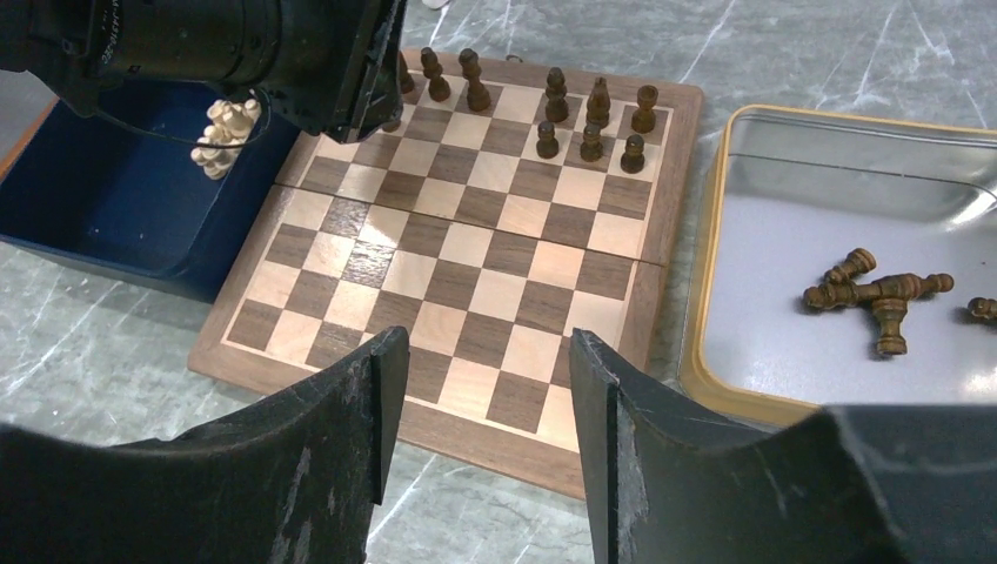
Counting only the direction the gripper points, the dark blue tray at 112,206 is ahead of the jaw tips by 23.8 cm.
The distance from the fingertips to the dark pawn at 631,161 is 22.9 cm.
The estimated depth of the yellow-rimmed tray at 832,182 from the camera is 34.6 cm.
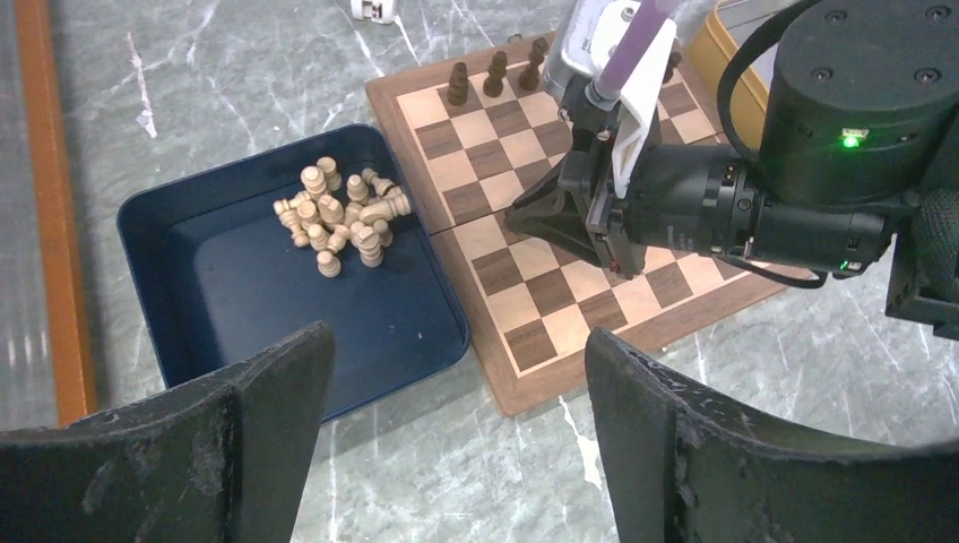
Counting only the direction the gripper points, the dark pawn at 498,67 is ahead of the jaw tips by 28.6 cm.
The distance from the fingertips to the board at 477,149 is 27.1 cm.
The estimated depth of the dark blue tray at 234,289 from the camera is 36.3 cm.
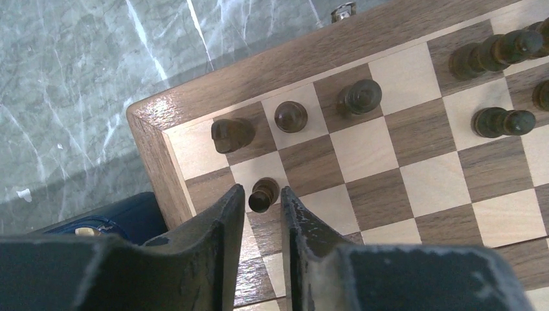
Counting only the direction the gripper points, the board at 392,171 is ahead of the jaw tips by 1.1 cm.
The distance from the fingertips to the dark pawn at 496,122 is 11.8 cm.
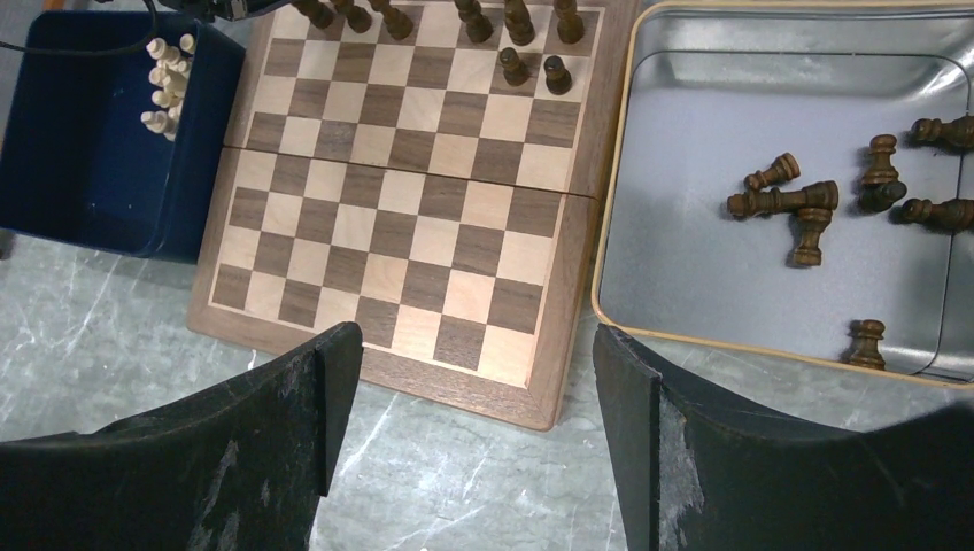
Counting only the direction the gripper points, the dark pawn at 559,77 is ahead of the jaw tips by 20.0 cm.
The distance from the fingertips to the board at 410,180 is 20.9 cm.
